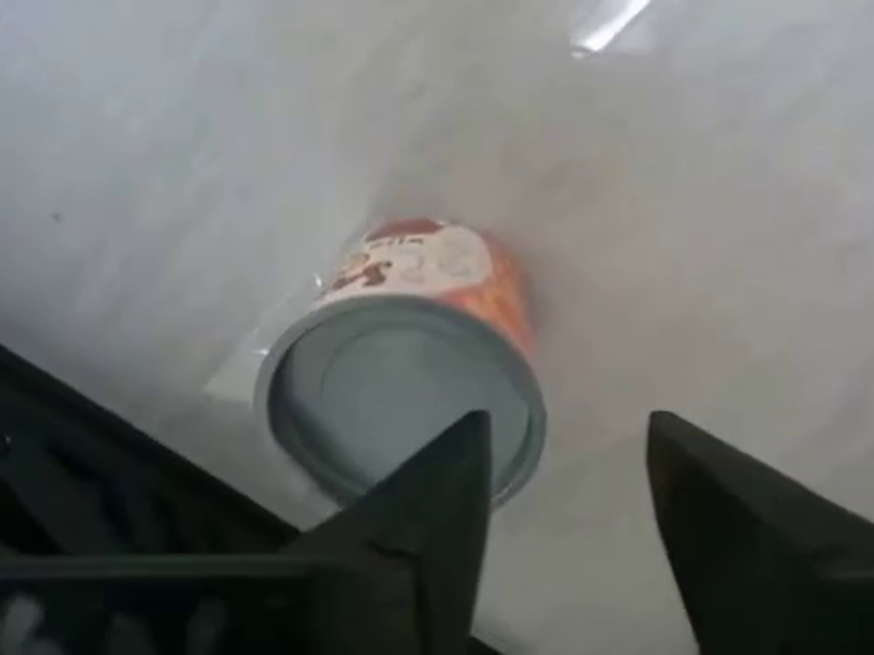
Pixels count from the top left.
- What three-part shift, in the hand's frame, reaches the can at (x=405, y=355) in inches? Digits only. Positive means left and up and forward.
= (1.3, 0.4, 0.5)
